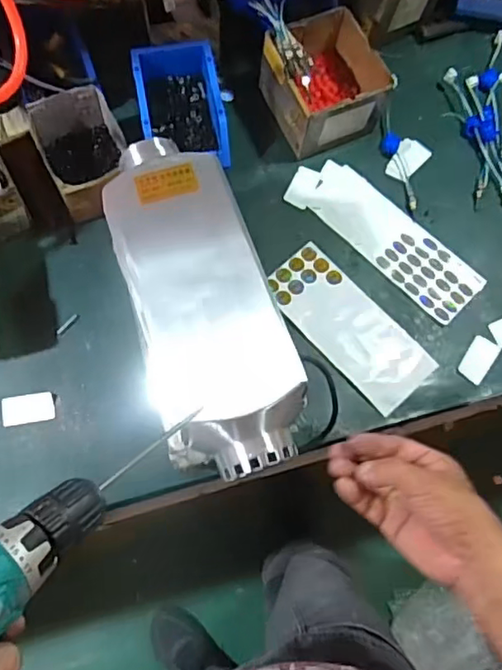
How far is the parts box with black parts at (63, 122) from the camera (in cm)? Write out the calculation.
Edge pixels: (42, 98), (100, 217)
True span: about 18.4 cm
Span in pixels = sqrt((100 - 42)^2 + (217 - 98)^2) = 132 px
Focal length: about 580 px
Depth = focal length * true span / span in pixels = 580 * 18.4 / 132 = 80.8 cm
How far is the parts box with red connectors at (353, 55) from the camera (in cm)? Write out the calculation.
Edge pixels: (294, 22), (349, 140)
True span: about 18.8 cm
Span in pixels = sqrt((349 - 294)^2 + (140 - 22)^2) = 130 px
Depth = focal length * true span / span in pixels = 580 * 18.8 / 130 = 83.9 cm
